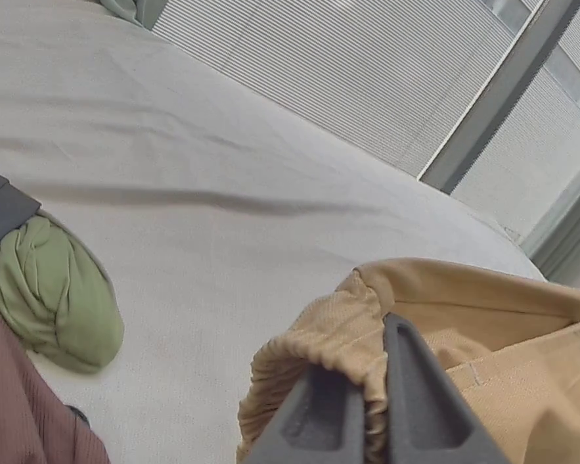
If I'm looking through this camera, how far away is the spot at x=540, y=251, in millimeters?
Approx. 1550 millimeters
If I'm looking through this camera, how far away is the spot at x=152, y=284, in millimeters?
Approx. 358 millimeters
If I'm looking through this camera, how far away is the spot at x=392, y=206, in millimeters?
Approx. 905 millimeters
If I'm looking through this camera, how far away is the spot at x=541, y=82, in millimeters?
Approx. 1103 millimeters
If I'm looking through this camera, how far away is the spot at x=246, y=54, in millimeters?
Approx. 1098 millimeters
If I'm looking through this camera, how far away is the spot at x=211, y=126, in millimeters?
Approx. 692 millimeters
